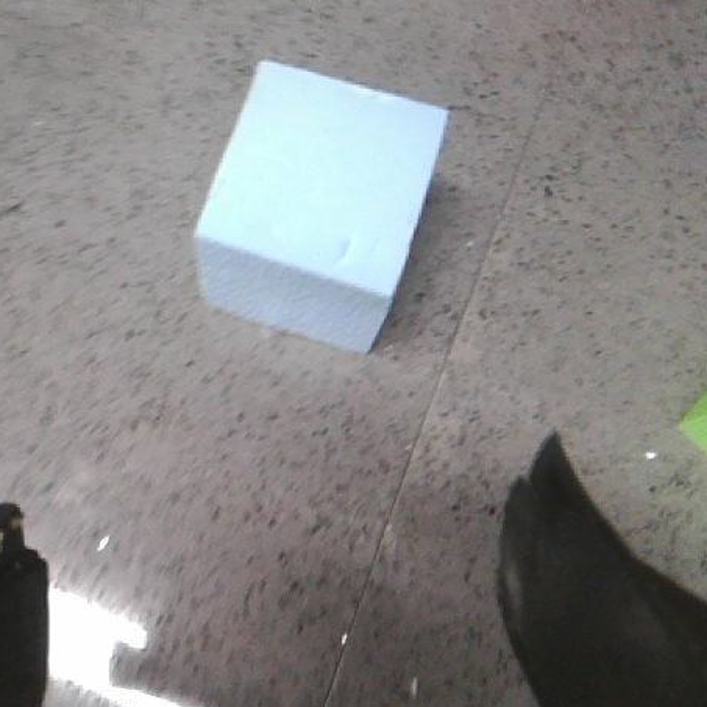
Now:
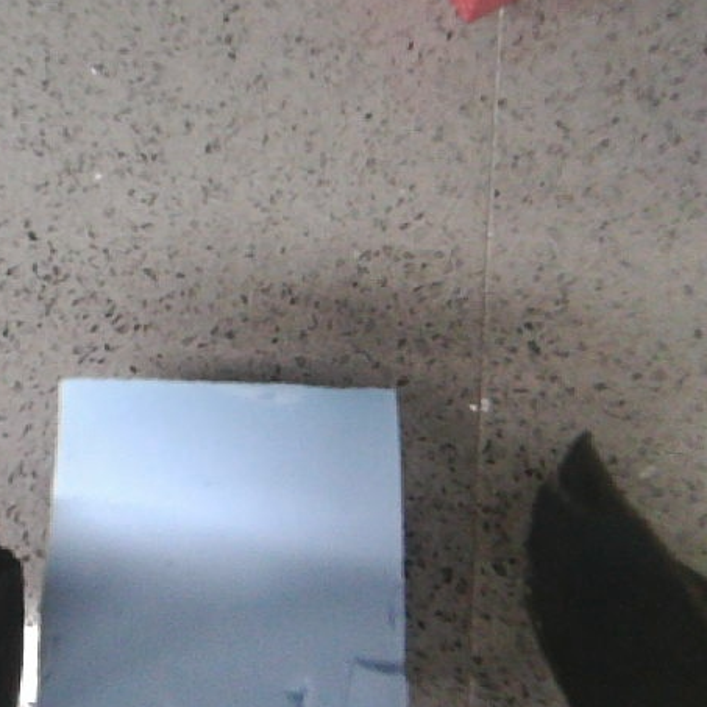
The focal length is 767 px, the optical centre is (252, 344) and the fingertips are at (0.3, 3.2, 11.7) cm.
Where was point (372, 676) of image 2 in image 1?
[387, 246]
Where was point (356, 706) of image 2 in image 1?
[374, 258]
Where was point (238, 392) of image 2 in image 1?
[356, 90]
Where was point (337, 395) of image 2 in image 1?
[412, 105]
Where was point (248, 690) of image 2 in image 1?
[319, 233]
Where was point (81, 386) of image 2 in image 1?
[272, 66]
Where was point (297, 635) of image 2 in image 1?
[353, 215]
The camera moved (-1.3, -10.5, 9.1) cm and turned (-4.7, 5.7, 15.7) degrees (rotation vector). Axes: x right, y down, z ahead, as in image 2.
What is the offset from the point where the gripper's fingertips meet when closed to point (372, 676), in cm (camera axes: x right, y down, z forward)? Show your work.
In image 1: (387, 246)
Lens distortion: small
With the camera's turn undone = (387, 246) rotated by (4.7, -5.7, -15.7) degrees = (272, 160)
Disparity in y = 160 − 676 = -516 px
Pixels from centre = 160 − 344 = -184 px
Depth = (focal length × move down − pixels from centre × move ahead) / disparity = (767 × (-10.5) − (-184) × 9.1) / (-516) = (-8053.5 − (-1674.4)) / (-516) = -6379.1 / (-516) = 12.4 cm
Right of the camera = (x − centre x) × depth / focal length = (372 − 252) × 12.4 / 767 = 1.9 cm
Down from the camera = (y − centre y) × depth / focal length = (676 − 344) × 12.4 / 767 = 5.4 cm
From the fingertips = (right, down, depth) − fingertips = (1.9, 5.4, 12.4) − (0.3, 3.2, 11.7) = (1.6, 2.2, 0.7) cm
Would closing now pinch that exact spot? no
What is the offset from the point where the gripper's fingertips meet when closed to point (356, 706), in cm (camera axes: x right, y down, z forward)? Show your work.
In image 1: (374, 258)
Lens distortion: small
With the camera's turn undone = (374, 258) rotated by (4.7, -5.7, -15.7) degrees = (262, 176)
Disparity in y = 176 − 706 = -530 px
Pixels from centre = 176 − 344 = -168 px
Depth = (focal length × move down − pixels from centre × move ahead) / disparity = (767 × (-10.5) − (-168) × 9.1) / (-530) = (-8053.5 − (-1528.8)) / (-530) = -6524.7 / (-530) = 12.3 cm
Right of the camera = (x − centre x) × depth / focal length = (356 − 252) × 12.3 / 767 = 1.7 cm
Down from the camera = (y − centre y) × depth / focal length = (706 − 344) × 12.3 / 767 = 5.8 cm
From the fingertips = (right, down, depth) − fingertips = (1.7, 5.8, 12.3) − (0.3, 3.2, 11.7) = (1.4, 2.6, 0.6) cm
Would closing now pinch that exact spot? no
